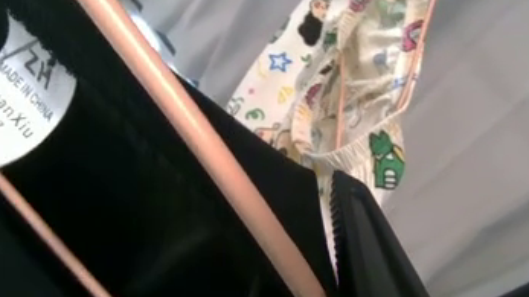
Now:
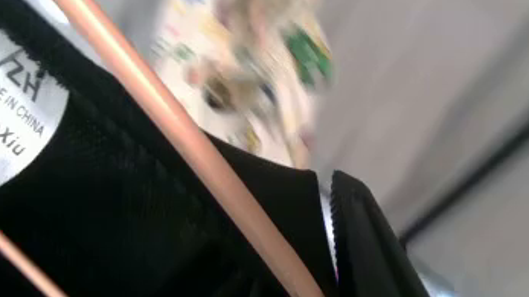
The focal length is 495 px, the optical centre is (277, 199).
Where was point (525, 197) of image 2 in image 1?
out of view
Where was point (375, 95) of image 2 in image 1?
[415, 196]
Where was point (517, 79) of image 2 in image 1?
out of view
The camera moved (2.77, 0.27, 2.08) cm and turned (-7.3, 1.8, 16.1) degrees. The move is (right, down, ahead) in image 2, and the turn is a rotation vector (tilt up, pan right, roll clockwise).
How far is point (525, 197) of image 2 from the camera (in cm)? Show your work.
In image 1: out of view, so can't triangulate
Depth by eye ≈ 113.7 cm
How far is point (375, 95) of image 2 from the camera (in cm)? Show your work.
In image 1: (415, 196)
Lens distortion: small
Without the rotation = (415, 196) rotated by (7.3, -1.8, -16.1) degrees = (385, 97)
Parallax in x = 385 − 375 = 10 px
Pixels from centre = 385 − 277 = 108 px
Depth = (focal length × move right − pixels from centre × move ahead) / parallax = (495 × 2.77 − 108 × 2.08) / 10 = (1371.15 − 224.64) / 10 = 1146.51 / 10 = 114.7 cm
